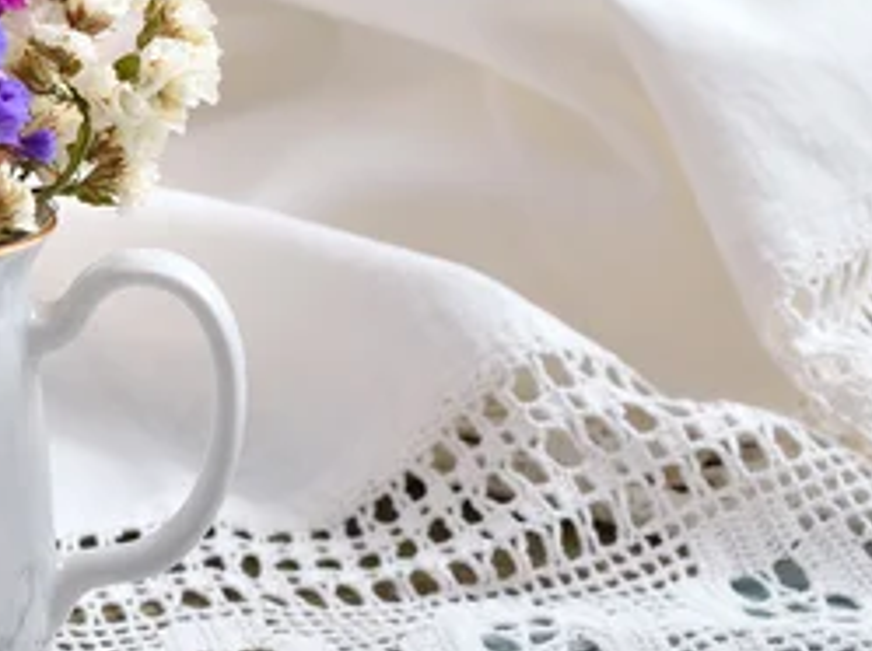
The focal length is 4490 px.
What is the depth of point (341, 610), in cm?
90.7
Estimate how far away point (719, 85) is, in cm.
100.4
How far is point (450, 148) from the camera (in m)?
1.051
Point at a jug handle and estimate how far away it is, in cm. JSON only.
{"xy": [222, 421], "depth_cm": 79.9}
